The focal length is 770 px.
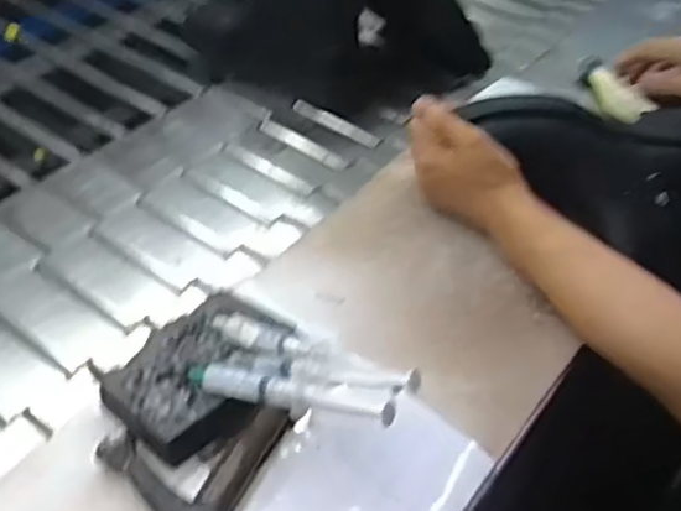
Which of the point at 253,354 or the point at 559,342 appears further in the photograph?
the point at 559,342

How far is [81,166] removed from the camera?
81.5 cm

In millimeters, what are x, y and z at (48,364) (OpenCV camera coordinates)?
(-243, 91, 631)

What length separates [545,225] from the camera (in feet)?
2.144

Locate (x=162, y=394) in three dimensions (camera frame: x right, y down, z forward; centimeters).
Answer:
(-12.0, 9.4, 51.2)

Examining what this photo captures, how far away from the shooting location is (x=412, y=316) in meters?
0.632

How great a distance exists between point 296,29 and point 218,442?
0.574 m

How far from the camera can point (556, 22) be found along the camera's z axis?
121.1cm

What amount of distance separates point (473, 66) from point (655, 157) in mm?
383

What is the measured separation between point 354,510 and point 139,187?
45.3cm

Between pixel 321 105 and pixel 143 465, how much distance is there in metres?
0.581

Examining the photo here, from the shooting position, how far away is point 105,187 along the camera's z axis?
79.6 cm

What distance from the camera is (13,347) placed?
25.21 inches

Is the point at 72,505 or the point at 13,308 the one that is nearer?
the point at 72,505

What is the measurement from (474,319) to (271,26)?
48.8cm

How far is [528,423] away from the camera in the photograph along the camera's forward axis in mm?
567

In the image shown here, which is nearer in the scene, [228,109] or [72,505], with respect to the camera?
[72,505]

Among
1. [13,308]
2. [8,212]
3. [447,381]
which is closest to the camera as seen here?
[447,381]

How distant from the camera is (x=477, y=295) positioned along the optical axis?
65.2 cm

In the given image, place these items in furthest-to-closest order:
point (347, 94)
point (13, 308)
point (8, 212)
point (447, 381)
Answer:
point (347, 94) > point (8, 212) > point (13, 308) > point (447, 381)

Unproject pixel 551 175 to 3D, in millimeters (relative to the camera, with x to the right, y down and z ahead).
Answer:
(193, -72, 710)

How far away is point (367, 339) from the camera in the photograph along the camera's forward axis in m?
0.610

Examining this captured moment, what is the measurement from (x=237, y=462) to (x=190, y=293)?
0.774 ft
